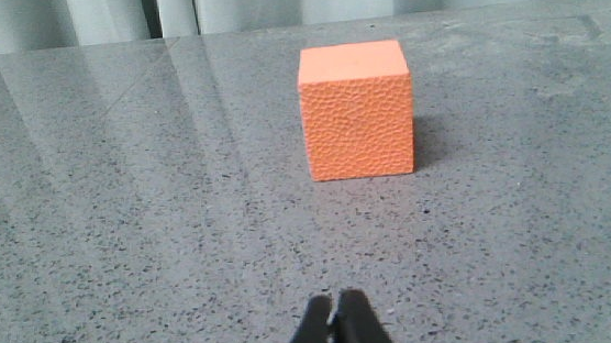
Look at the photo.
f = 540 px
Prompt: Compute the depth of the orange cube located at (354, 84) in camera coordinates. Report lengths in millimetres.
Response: around 285 millimetres

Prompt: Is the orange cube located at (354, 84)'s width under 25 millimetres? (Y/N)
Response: N

